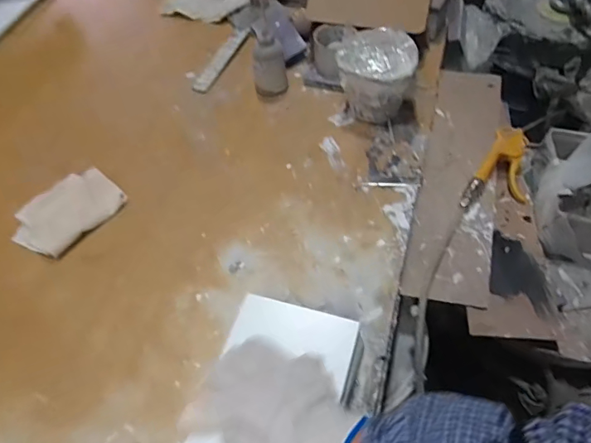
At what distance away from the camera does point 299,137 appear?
0.827 meters

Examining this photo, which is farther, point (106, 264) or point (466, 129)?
point (466, 129)

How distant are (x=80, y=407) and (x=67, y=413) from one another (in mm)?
16

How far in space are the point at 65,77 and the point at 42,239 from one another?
348mm

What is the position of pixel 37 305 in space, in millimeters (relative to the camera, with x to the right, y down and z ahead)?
(-364, 120, 670)

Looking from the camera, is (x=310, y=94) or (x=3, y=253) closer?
(x=3, y=253)

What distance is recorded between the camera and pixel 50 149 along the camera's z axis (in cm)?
80.6

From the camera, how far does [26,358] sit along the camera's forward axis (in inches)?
24.72

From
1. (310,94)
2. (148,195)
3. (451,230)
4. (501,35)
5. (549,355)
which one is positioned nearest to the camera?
(549,355)

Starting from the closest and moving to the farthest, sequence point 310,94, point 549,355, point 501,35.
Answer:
point 549,355 → point 310,94 → point 501,35

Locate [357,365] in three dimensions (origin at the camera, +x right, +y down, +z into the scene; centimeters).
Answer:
(7.7, 17.9, 56.5)

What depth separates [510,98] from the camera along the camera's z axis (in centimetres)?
118.6

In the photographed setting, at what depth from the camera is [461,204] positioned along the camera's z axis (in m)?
0.701

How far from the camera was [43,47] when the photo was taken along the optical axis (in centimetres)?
95.5

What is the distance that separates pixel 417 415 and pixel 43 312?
0.532m

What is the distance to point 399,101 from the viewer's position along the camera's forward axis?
31.03 inches

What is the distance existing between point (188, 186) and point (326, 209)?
0.231 m

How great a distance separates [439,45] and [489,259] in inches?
20.24

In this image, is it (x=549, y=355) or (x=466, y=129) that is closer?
(x=549, y=355)

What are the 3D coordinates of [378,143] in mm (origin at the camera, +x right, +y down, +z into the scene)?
(144, -134, 798)

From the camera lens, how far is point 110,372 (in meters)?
0.596

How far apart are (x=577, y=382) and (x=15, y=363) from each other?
829 mm

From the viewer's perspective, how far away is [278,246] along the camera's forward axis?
0.688 meters
